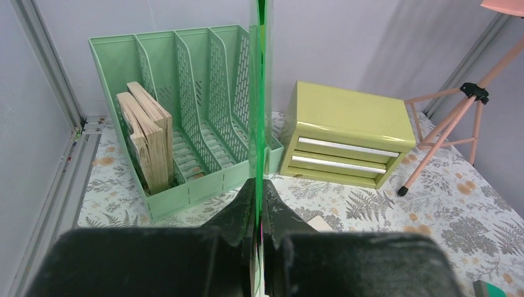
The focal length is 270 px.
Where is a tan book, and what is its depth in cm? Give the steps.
Position in the image: (146, 133)
Edge pixels: (130, 145), (163, 136)
Span in pixels = √((163 − 130)² + (145 − 136)²) = 34 px
Real span ≈ 5.7 cm
Distance = focal length × real span / span in pixels = 270 × 5.7 / 34 = 45.3 cm
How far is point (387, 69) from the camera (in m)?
0.844
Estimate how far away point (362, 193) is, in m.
0.695
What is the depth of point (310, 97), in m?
0.615
